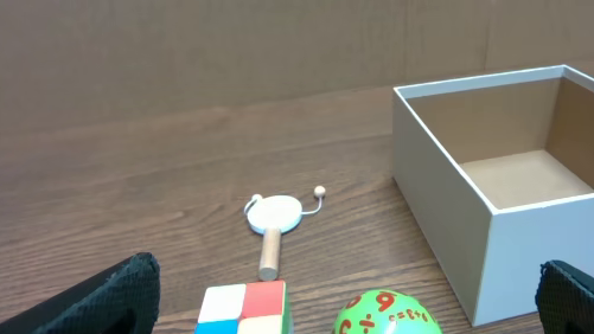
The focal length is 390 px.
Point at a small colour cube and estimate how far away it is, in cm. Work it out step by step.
Location: (244, 318)
Opposite edges: (199, 315), (289, 315)
Size in the image = 289 − 199 = 90 px
Real size ≈ 5.3 cm
Depth = focal length × real size / size in the image = 390 × 5.3 / 90 = 23.0 cm
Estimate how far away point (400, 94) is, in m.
0.35
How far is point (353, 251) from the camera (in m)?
0.33
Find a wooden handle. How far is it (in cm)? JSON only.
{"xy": [270, 248], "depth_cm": 31.5}
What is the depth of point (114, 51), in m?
0.52
